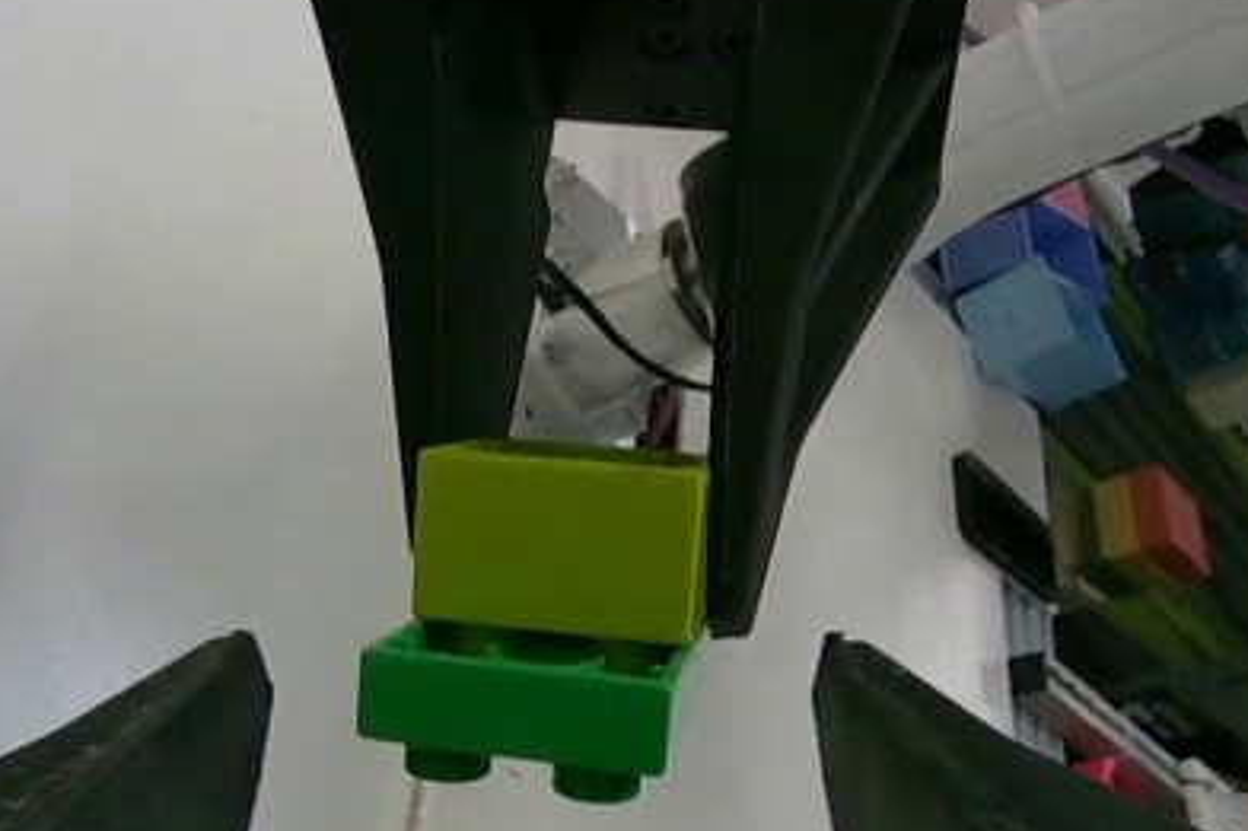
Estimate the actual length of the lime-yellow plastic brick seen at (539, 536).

3.1 cm

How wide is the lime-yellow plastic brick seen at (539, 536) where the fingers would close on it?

2.0 cm

